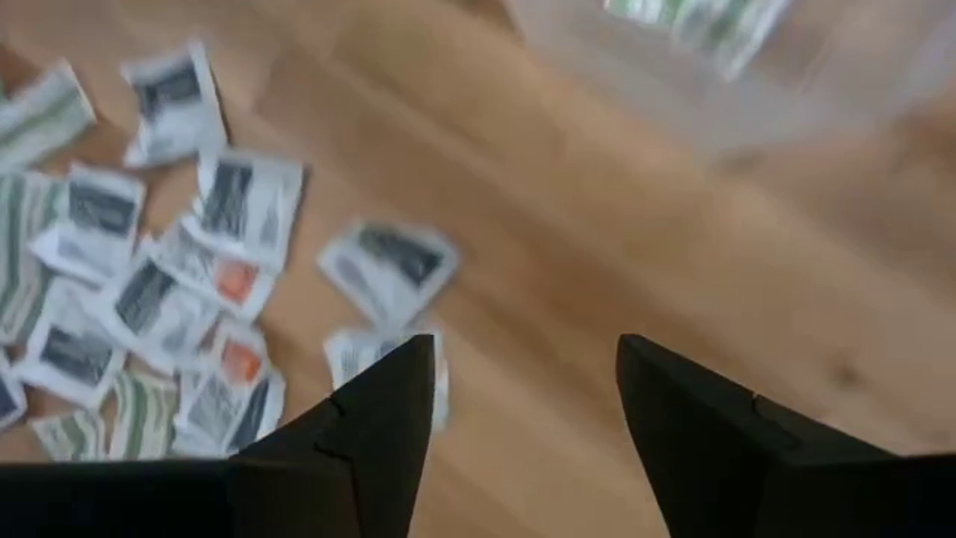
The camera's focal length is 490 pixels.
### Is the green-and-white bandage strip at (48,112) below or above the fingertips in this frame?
above

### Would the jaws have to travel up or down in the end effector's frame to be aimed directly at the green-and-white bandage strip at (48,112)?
up

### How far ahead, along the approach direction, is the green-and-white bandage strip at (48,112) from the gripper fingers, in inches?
6.3in

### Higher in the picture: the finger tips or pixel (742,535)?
the finger tips

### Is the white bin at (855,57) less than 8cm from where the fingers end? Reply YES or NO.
NO

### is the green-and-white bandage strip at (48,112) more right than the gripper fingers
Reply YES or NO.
NO

